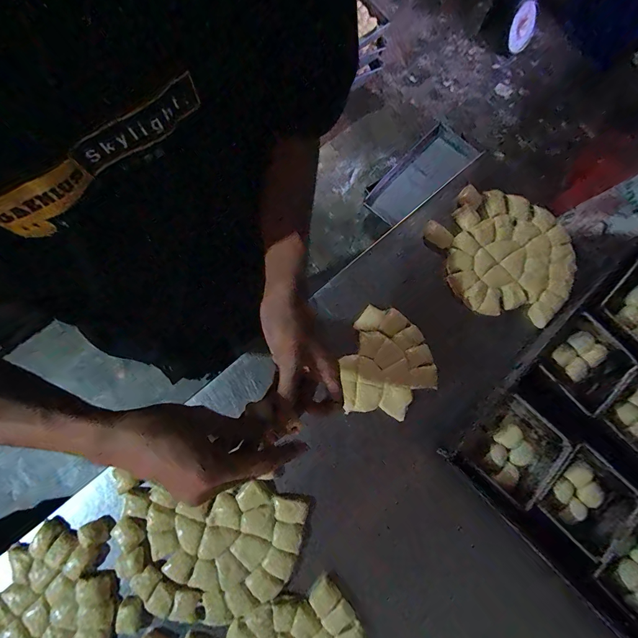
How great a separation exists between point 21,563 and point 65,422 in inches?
13.98

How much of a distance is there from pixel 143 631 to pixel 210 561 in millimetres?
116

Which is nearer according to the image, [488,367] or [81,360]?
[81,360]

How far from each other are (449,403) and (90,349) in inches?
19.79

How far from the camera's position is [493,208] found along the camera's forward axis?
1.825ft

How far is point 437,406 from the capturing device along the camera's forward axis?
1.741 feet

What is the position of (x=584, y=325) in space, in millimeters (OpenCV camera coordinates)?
(388, 10, 505)

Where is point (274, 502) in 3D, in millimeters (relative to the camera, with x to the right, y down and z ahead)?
(-62, 256, 483)

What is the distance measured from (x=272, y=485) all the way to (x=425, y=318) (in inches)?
13.56

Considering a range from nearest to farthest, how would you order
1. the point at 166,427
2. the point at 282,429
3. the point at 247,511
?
the point at 166,427, the point at 282,429, the point at 247,511

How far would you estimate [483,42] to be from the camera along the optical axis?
1.602 metres

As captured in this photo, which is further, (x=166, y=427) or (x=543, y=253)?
(x=543, y=253)

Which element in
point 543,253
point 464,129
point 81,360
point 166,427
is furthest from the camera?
point 464,129

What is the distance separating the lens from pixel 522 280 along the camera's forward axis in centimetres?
53.6

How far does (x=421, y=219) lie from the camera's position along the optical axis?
55.6cm

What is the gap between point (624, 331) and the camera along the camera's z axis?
0.497m

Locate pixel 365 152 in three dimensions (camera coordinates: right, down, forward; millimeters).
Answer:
(202, -726, 1512)

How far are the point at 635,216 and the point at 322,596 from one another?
1.139 metres

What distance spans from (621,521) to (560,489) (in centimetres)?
7.8

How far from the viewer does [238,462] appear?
11.71 inches

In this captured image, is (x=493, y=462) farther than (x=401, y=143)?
No

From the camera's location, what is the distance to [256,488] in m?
0.482

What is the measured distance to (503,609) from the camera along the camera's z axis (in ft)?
1.553
